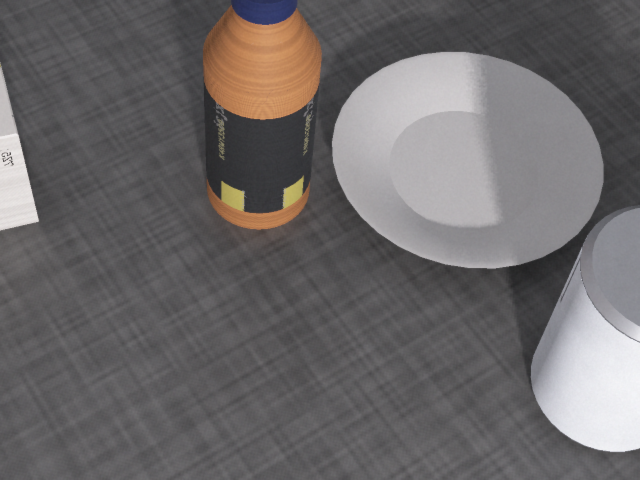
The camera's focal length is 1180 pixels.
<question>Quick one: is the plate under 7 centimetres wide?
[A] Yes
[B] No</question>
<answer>B</answer>
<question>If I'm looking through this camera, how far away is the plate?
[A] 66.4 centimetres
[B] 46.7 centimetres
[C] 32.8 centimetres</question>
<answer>A</answer>
